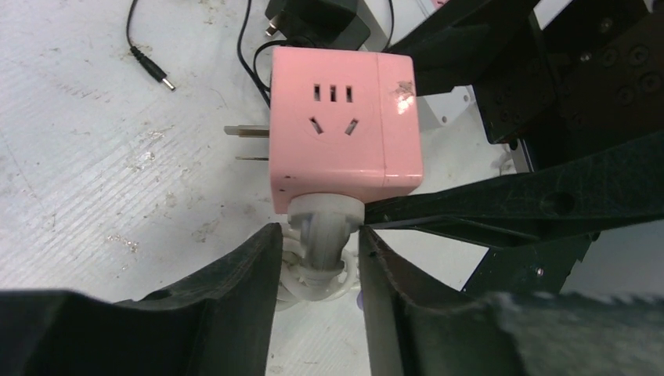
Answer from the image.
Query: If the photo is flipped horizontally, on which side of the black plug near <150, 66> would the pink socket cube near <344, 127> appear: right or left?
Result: left
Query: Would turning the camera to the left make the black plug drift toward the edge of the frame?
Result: no
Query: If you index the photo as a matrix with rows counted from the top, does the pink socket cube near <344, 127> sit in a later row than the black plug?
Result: yes
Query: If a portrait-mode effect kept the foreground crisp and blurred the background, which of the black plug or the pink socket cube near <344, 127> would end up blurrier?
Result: the black plug
